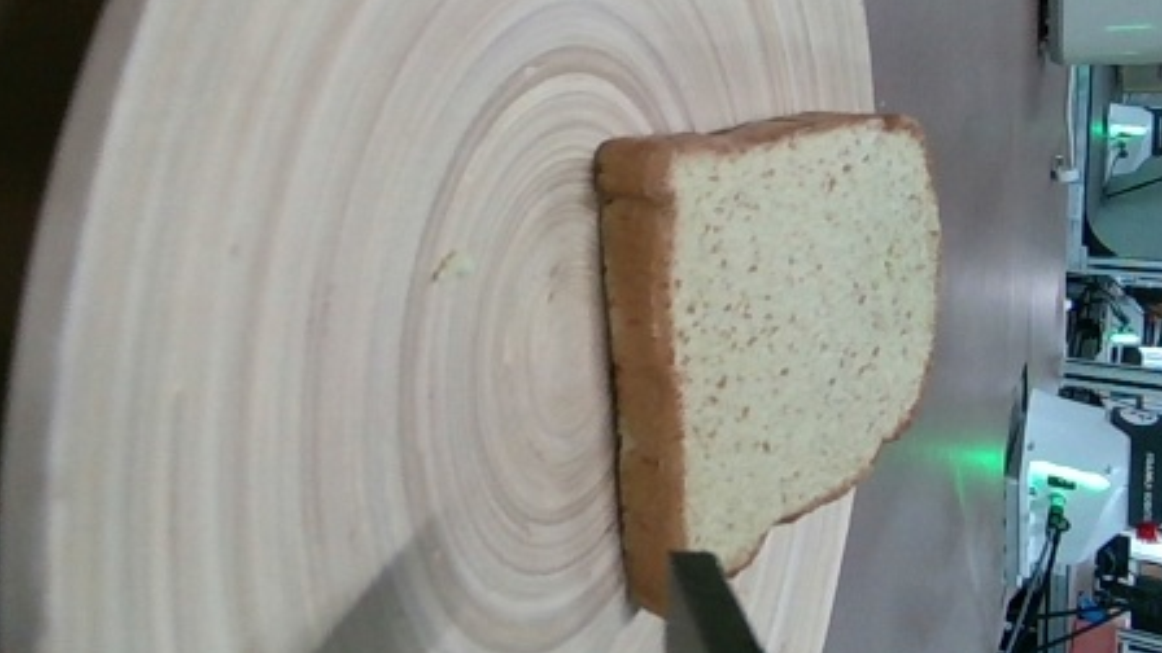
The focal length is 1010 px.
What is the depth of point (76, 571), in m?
0.09
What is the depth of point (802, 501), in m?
0.26
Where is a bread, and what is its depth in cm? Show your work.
Location: (769, 250)
Edges: (762, 123), (789, 516)
Apparent size = √((789 - 762)² + (516 - 123)²) = 394 px
Real size ≈ 10.0 cm
Distance from the camera = focal length × real size / apparent size = 1010 × 10.0 / 394 = 25.6 cm
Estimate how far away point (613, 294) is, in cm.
21.4
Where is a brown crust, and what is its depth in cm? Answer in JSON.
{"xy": [631, 167], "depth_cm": 20.6}
